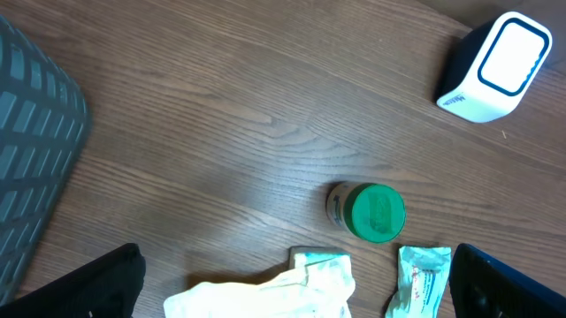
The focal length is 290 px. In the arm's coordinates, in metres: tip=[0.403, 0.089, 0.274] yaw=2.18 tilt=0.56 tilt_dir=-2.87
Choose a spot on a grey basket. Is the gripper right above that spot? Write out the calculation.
Grey basket: pixel (44, 109)
Going straight down, the gripper lands at: (238, 201)
Gap right in the picture ≈ -0.158 m
Gap up in the picture ≈ 0.080 m
Picture right, in the arm's axes = (cos(yaw), sin(yaw)) = (cos(2.18), sin(2.18)) = (-0.572, 0.820)
Picture up, in the arm's axes = (-sin(yaw), cos(yaw)) = (-0.820, -0.572)
Move = gap right × picture right + gap up × picture up = -0.158 × (-0.572, 0.820) + 0.080 × (-0.820, -0.572) = (0.025, -0.175) m
Target = tip + move = (0.403, 0.089) + (0.025, -0.175) = (0.428, -0.086) m
Distance to move = √(0.025² + (-0.175)²) = 0.177 m
Lined up (within 0.02 m)? 0.177 ≥ 0.02, so no
